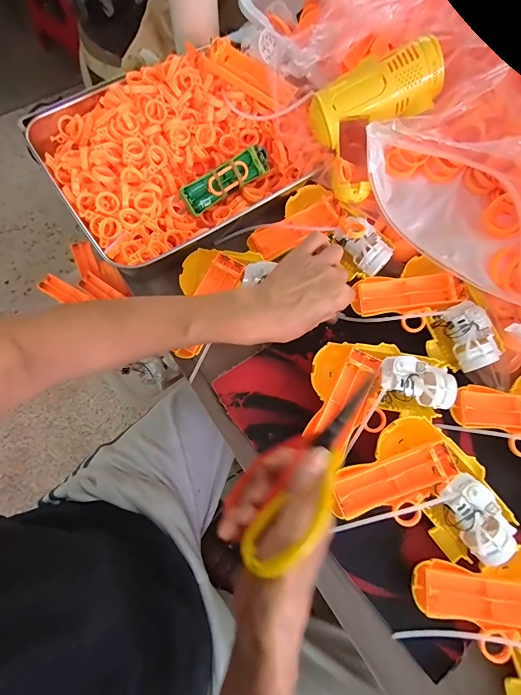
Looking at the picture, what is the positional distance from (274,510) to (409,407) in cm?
19.1

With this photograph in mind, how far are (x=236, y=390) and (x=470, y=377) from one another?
25.0cm

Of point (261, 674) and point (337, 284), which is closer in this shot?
point (261, 674)

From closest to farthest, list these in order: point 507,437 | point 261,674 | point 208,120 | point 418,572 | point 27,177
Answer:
1. point 261,674
2. point 418,572
3. point 507,437
4. point 208,120
5. point 27,177

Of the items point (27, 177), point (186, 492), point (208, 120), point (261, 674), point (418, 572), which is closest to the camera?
point (261, 674)

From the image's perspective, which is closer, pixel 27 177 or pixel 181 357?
pixel 181 357

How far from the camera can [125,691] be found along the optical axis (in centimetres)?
22.2

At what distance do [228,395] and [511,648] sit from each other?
0.318 metres

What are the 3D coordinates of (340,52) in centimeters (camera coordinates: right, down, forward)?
(8.5, -31.2, 37.5)

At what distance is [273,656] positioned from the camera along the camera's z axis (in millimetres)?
208

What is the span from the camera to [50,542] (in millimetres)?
251

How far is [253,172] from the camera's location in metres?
0.412

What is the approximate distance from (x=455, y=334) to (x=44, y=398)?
1.084m

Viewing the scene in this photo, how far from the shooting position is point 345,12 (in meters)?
0.362

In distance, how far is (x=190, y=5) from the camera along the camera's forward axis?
0.416m

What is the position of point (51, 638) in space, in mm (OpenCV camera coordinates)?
(-118, 163, 199)

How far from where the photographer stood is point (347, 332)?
1.322ft

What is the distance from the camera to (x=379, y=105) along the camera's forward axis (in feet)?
1.182

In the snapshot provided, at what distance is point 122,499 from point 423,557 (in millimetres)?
331

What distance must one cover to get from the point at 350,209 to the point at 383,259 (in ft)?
0.260

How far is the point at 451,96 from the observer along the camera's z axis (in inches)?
14.04

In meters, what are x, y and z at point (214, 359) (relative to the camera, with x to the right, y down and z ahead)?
(-0.049, 0.013, 0.379)

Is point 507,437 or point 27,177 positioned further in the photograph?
point 27,177
